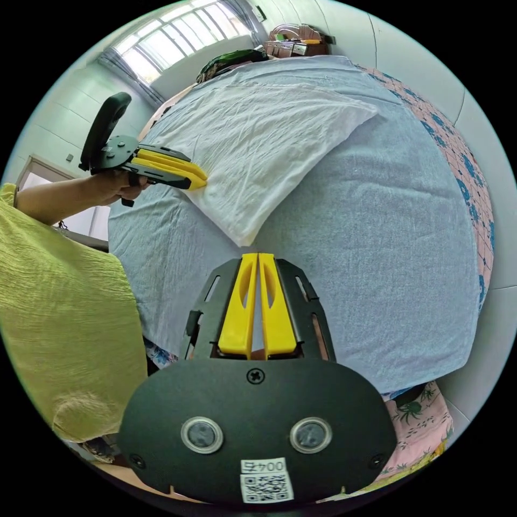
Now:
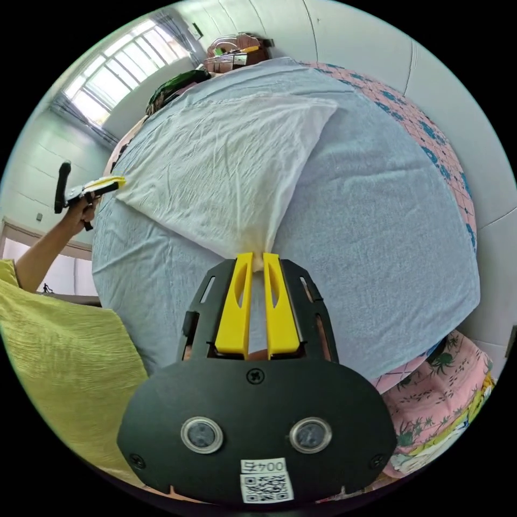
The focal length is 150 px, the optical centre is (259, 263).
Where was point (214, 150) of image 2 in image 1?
[242, 129]
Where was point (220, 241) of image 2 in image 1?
[220, 212]
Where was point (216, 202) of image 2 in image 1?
[227, 177]
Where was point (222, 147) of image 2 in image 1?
[249, 127]
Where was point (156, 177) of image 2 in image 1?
[186, 144]
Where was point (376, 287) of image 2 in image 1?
[357, 303]
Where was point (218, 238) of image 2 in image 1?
[219, 210]
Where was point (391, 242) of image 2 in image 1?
[389, 262]
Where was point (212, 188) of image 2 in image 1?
[229, 163]
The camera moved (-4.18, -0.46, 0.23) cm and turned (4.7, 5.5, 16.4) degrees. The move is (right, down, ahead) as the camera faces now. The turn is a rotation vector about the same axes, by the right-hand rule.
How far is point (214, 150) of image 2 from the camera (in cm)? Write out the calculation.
Match in image 1: (242, 129)
Lens distortion: too large to triangulate
Estimated depth ≈ 25.7 cm
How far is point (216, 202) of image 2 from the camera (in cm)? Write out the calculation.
Match in image 1: (227, 177)
Lens distortion: too large to triangulate
Estimated depth ≈ 23.1 cm
